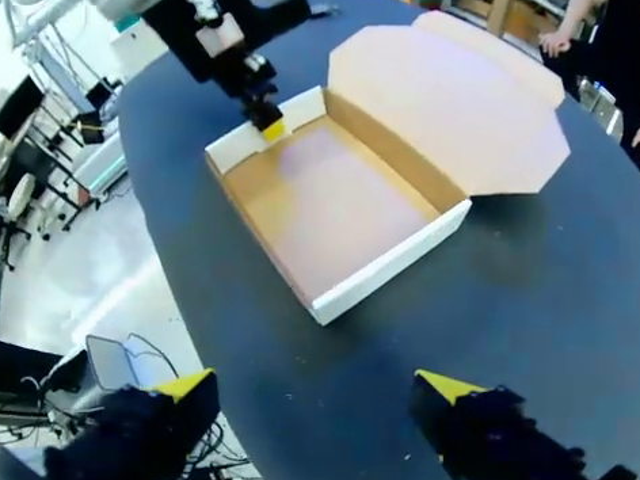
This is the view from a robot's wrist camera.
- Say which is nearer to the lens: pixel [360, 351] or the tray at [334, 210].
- Pixel [360, 351]
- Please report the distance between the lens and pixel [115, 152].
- About 122.7 centimetres
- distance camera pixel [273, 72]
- About 18.6 centimetres
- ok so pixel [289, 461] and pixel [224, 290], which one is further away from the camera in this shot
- Pixel [224, 290]
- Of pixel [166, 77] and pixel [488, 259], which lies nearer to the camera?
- Pixel [488, 259]
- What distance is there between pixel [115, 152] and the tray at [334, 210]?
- About 157.3 centimetres
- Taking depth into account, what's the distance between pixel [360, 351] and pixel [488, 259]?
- About 13.8 centimetres
